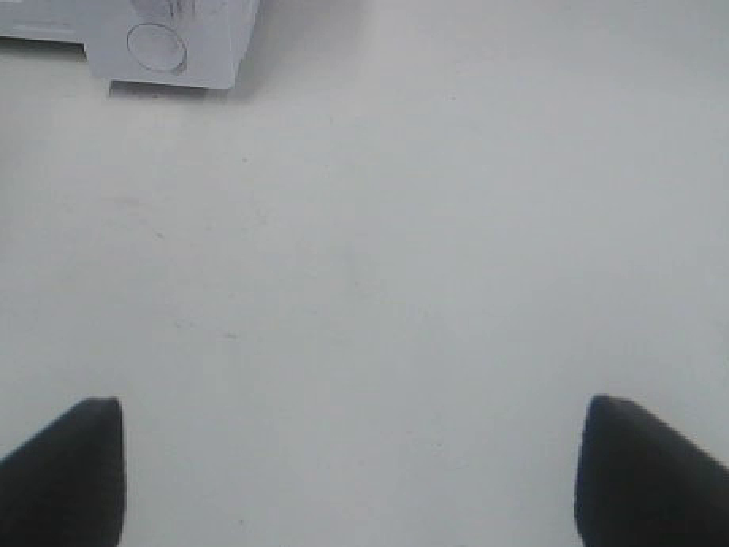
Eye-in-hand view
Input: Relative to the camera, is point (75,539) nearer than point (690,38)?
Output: yes
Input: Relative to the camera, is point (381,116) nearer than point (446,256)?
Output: no
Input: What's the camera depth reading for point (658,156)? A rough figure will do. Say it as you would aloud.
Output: five hundred twenty-one millimetres
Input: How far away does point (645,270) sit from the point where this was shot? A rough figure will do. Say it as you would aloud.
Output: four hundred sixty-one millimetres
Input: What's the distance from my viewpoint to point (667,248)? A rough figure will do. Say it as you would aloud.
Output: four hundred seventy-two millimetres
